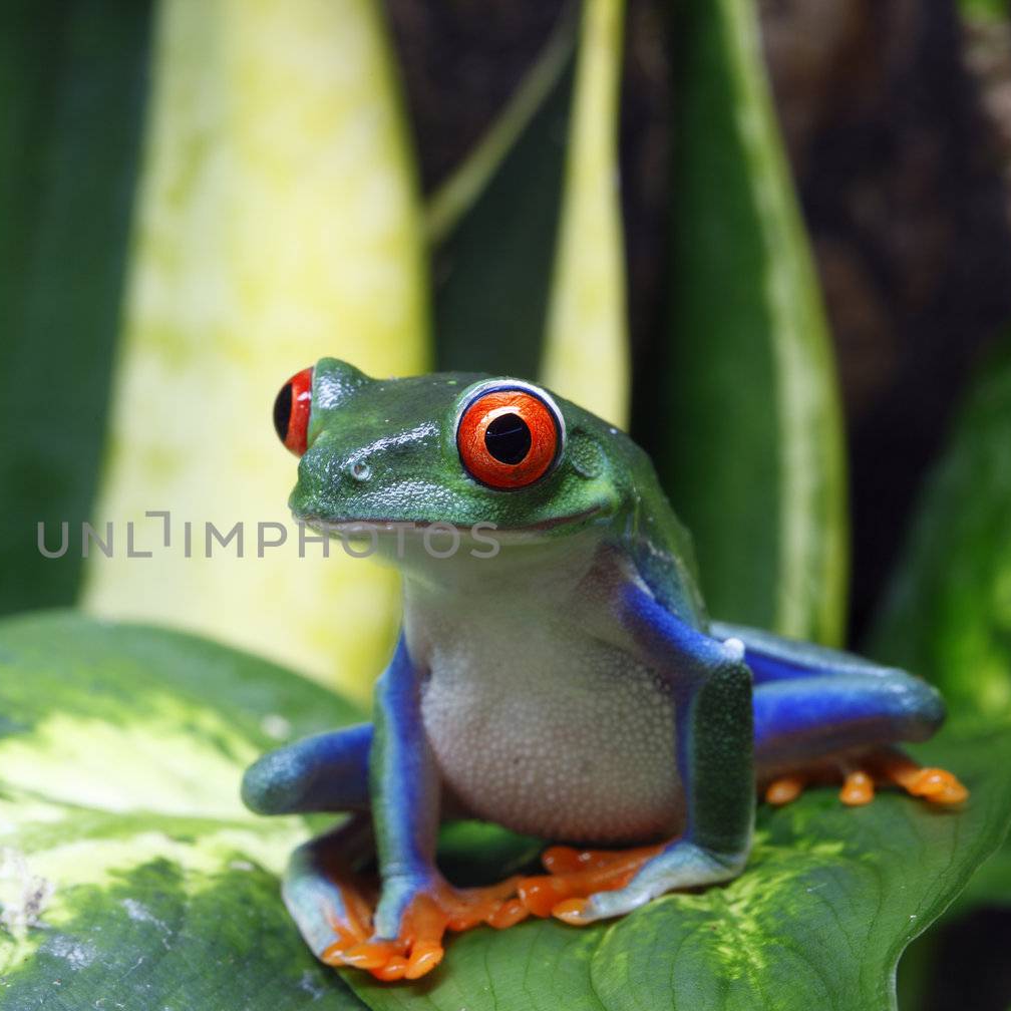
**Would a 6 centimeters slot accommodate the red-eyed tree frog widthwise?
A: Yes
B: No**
A

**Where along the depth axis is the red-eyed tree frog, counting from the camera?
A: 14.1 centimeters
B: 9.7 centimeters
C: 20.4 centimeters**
A

